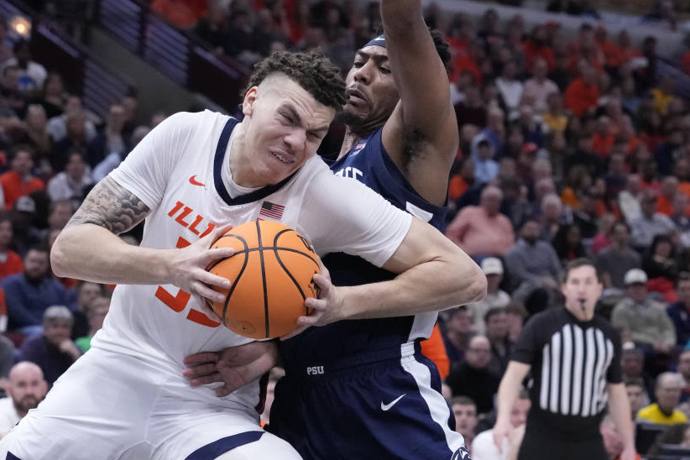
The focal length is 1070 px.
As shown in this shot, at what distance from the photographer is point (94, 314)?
27.3ft

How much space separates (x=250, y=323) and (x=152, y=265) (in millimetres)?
335

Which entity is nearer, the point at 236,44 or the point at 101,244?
the point at 101,244

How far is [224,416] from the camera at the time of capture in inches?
140

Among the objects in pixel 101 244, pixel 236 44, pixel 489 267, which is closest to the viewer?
pixel 101 244

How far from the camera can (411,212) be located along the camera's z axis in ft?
12.6

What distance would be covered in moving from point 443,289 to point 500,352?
259 inches

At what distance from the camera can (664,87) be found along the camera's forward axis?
60.3 ft

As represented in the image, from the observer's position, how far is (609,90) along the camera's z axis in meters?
17.8

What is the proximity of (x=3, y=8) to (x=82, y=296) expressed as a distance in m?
6.02

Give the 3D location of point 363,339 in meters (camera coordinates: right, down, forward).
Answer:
(0.07, 0.38, 3.72)

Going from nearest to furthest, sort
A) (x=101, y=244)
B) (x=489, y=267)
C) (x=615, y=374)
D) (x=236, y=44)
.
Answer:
(x=101, y=244), (x=615, y=374), (x=489, y=267), (x=236, y=44)

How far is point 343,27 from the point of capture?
52.1 feet

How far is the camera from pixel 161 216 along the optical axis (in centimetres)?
357

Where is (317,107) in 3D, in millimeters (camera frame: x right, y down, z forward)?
(-89, -397, 3480)

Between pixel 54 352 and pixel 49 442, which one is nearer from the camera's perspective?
pixel 49 442

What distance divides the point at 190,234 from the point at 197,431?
0.64 meters

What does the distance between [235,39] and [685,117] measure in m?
7.94

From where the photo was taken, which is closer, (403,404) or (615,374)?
(403,404)

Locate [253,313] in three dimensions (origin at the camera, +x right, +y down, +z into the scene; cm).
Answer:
(-26, 24, 308)

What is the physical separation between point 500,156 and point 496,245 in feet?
9.20

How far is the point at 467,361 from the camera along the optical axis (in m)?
9.22

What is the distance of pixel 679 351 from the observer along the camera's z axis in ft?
36.3
